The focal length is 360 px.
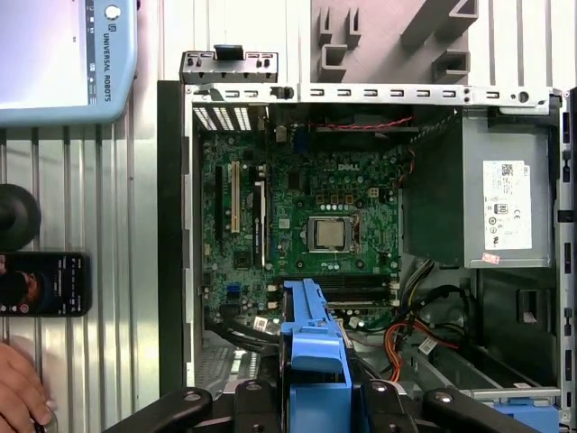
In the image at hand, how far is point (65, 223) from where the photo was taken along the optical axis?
0.446 metres

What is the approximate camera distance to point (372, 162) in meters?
0.436

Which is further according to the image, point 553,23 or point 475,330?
point 553,23

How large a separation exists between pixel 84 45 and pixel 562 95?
1.627 feet

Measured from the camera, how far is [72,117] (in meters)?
0.414

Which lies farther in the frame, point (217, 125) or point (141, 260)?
point (141, 260)

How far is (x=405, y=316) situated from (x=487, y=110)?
0.245 meters

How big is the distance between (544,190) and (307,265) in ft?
0.833

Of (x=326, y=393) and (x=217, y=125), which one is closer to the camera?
(x=326, y=393)

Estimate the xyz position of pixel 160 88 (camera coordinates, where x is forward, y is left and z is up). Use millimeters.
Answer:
(282, 102, 105)

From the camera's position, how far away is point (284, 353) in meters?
0.137

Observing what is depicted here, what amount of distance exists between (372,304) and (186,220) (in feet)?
0.846

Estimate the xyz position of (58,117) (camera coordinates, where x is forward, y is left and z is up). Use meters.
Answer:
(0.415, 0.271, 0.122)

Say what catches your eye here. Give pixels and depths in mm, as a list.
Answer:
- motherboard (306, 217): 441 mm
- phone (41, 284): 432 mm
- disk (311, 329): 141 mm

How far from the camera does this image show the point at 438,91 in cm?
29.2

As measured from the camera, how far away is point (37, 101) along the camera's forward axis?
414 millimetres

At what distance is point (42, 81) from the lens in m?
0.414

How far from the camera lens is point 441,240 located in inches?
13.86
